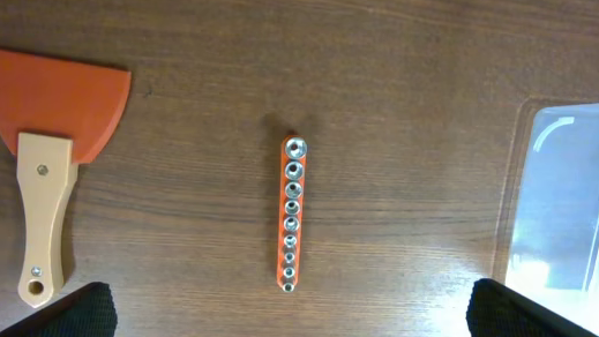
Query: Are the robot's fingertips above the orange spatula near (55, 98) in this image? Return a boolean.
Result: False.
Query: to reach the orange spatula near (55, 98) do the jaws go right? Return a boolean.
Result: False
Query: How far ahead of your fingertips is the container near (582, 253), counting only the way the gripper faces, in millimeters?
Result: About 192 mm, forward only.
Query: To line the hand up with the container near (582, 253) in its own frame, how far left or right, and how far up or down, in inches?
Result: Go 10.1 in to the right and 5.5 in down.
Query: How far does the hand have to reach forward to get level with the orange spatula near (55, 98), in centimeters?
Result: 18.2 cm in the pointing direction.
